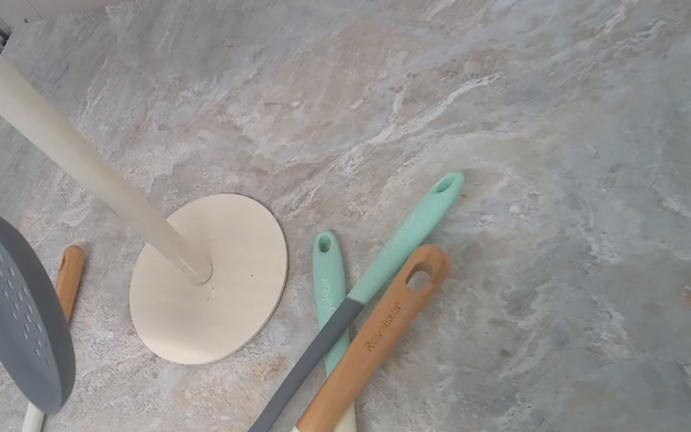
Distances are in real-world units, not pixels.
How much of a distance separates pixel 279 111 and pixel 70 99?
0.970 ft

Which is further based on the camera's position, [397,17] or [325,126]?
[397,17]

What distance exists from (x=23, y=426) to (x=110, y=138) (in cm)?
29.2

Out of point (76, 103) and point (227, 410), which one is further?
point (76, 103)

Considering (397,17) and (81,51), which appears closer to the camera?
(397,17)

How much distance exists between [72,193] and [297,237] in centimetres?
27.4

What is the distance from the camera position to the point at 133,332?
0.343 meters

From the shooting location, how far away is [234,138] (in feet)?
1.387

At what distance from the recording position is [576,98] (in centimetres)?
36.3

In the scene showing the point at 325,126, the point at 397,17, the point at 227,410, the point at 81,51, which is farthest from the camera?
the point at 81,51

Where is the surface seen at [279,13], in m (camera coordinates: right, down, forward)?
(-0.073, -0.186, 0.490)

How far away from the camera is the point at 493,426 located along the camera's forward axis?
0.878 ft

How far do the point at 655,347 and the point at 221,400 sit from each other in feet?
0.820

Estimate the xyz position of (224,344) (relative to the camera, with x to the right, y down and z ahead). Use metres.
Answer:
(-0.089, 0.089, 0.320)

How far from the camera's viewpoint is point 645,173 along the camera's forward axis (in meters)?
0.327

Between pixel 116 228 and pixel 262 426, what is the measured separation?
0.244 meters

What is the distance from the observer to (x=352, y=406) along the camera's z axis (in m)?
0.274

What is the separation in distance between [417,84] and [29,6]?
0.570m

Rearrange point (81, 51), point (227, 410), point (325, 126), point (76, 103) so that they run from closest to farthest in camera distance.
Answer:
point (227, 410), point (325, 126), point (76, 103), point (81, 51)

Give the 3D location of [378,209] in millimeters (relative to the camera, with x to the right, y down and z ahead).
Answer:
(20, -2, 353)

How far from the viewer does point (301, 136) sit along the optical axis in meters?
0.405

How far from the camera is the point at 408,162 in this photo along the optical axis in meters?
0.367

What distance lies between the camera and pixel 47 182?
0.461m
